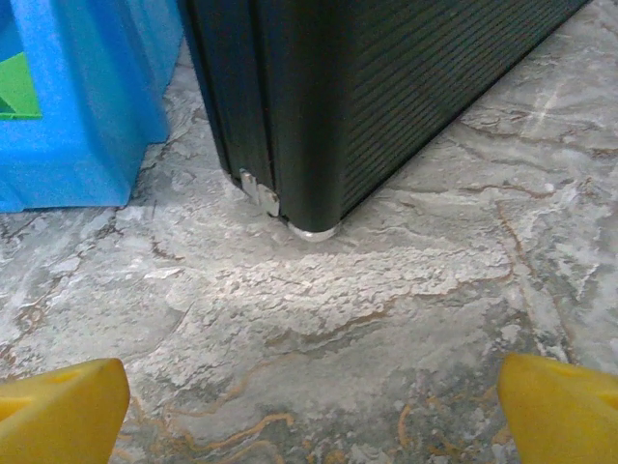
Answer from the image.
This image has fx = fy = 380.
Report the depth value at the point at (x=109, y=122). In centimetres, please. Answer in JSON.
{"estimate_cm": 14.7}
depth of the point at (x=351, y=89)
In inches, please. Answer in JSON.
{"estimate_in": 3.9}
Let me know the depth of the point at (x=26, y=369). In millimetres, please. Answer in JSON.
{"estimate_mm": 137}
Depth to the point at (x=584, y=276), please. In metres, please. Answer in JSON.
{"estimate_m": 0.159}
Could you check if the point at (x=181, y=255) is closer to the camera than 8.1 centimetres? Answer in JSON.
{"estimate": false}
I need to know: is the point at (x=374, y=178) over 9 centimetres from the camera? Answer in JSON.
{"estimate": true}
